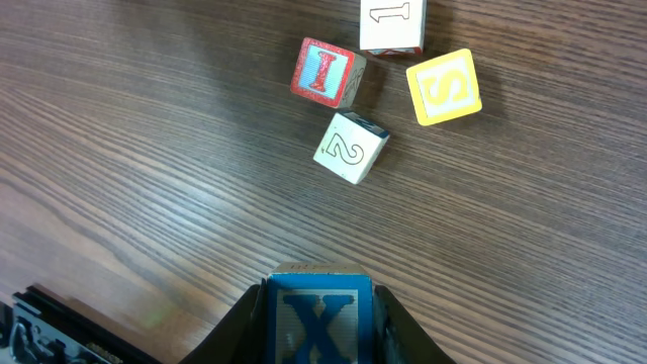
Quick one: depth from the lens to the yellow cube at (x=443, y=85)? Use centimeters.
around 15.4 centimeters
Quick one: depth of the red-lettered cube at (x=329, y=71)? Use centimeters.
around 17.2 centimeters
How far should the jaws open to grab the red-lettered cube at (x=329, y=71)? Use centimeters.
around 3.5 centimeters
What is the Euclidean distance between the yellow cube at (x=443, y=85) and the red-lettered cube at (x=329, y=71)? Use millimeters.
around 58 millimeters
